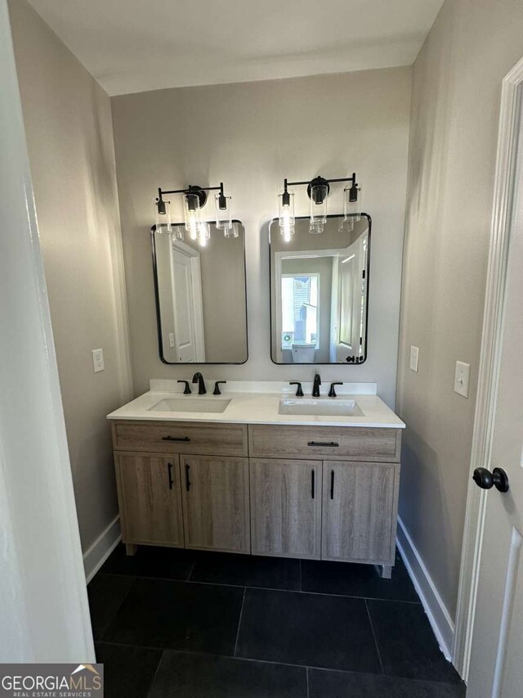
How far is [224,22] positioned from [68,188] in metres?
1.15

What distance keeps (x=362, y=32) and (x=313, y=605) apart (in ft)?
9.65

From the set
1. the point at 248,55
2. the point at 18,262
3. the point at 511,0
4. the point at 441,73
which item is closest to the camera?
the point at 18,262

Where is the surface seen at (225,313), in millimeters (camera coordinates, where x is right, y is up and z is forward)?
(-243, 240, 1931)

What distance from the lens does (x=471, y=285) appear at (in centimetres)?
110

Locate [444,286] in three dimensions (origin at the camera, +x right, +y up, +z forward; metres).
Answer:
(0.84, 0.29, 1.30)

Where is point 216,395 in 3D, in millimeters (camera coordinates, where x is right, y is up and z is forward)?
(-309, -318, 1925)

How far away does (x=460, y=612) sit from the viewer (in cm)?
114

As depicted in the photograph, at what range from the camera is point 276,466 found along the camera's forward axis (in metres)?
1.51

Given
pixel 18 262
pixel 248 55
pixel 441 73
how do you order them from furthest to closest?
pixel 248 55, pixel 441 73, pixel 18 262

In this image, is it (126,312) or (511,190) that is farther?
(126,312)

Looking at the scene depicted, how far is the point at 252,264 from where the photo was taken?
6.16 feet

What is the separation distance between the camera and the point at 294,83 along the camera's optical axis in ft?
5.55

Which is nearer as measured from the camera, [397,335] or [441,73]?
[441,73]

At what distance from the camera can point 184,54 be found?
1.56 metres

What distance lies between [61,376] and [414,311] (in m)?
1.95

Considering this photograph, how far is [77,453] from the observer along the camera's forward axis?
1.57m

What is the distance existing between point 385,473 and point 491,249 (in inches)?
43.2

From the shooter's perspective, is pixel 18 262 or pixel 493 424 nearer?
pixel 18 262

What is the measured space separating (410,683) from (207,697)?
2.64 feet

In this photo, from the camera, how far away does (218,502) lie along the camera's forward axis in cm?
158

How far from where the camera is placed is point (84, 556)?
1582 mm

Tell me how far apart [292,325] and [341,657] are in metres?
1.64
